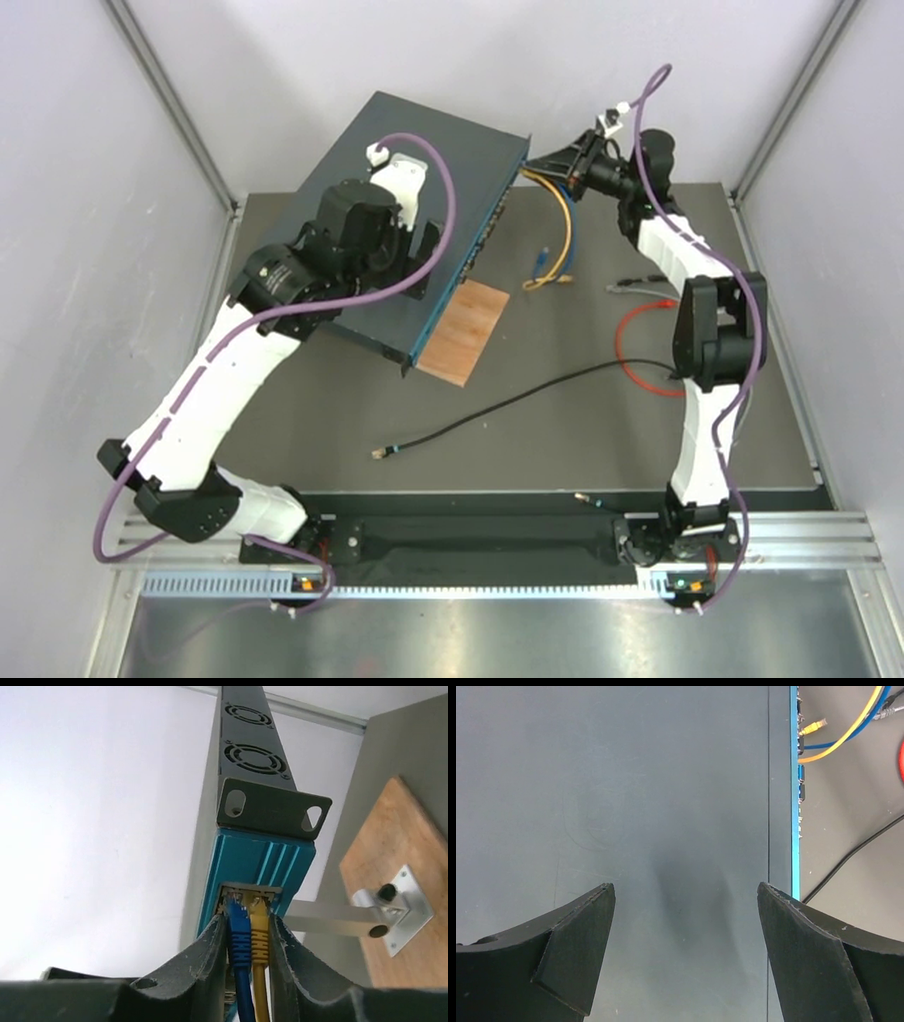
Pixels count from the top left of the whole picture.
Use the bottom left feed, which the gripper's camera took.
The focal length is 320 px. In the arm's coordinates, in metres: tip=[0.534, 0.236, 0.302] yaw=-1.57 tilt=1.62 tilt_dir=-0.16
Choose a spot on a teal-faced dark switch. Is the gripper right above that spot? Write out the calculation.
Teal-faced dark switch: at (262, 862)
Where the gripper would land: (249, 919)
Offset right in the picture ≈ 0.026 m
Offset up in the picture ≈ 0.011 m
Picture right, in the arm's axes = (cos(yaw), sin(yaw)) = (cos(-1.57), sin(-1.57)) = (0.001, -1.000)
Picture up, in the arm's axes = (-sin(yaw), cos(yaw)) = (1.000, 0.001)
Move = offset right × picture right + offset up × picture up = 0.026 × (0.001, -1.000) + 0.011 × (1.000, 0.001) = (0.011, -0.026) m
Goal = tip + move = (0.534, 0.236) + (0.011, -0.026) = (0.545, 0.210) m
Length of the move = √(0.011² + (-0.026)²) = 0.028 m
Lined up (within 0.02 m)? 0.028 ≥ 0.02, so no
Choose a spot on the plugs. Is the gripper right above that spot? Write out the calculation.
Plugs: at (257, 935)
Where the gripper would land: (249, 919)
Offset right in the picture ≈ 0.005 m
Offset up in the picture ≈ -0.012 m
Picture right, in the arm's axes = (cos(yaw), sin(yaw)) = (cos(-1.57), sin(-1.57)) = (0.001, -1.000)
Picture up, in the arm's axes = (-sin(yaw), cos(yaw)) = (1.000, 0.001)
Move = offset right × picture right + offset up × picture up = 0.005 × (0.001, -1.000) + (-0.012) × (1.000, 0.001) = (-0.012, -0.005) m
Goal = tip + move = (0.534, 0.236) + (-0.012, -0.005) = (0.522, 0.231) m
Length of the move = √((-0.012)² + (-0.005)²) = 0.013 m
Lined up (within 0.02 m)? 0.013 < 0.02, so yes
